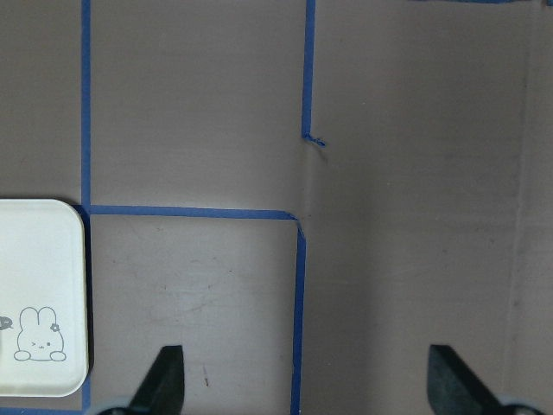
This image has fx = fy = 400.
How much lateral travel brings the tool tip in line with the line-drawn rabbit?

Left 286 millimeters

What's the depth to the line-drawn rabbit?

Approximately 452 millimeters

